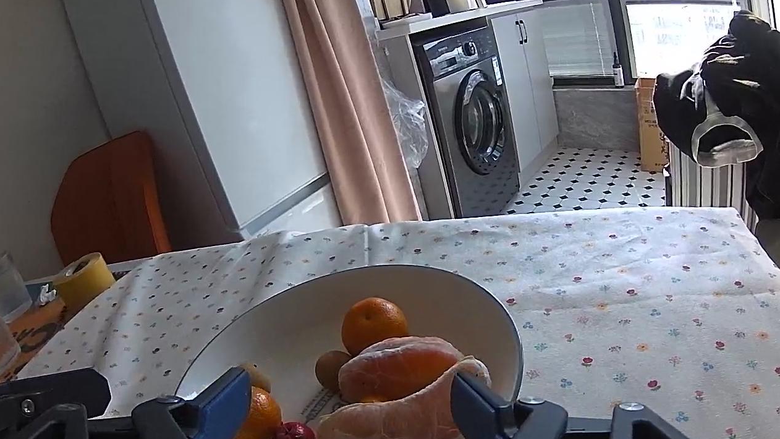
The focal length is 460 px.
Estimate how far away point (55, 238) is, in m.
1.19
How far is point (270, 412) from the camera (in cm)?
24.7
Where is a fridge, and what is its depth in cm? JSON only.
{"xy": [172, 2], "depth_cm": 84.0}
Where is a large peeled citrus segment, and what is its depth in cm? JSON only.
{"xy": [395, 367], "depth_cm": 24.0}
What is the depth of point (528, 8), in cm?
206.3
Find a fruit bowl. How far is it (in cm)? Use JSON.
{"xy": [281, 334], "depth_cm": 31.7}
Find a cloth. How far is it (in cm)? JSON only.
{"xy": [666, 308], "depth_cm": 24.9}
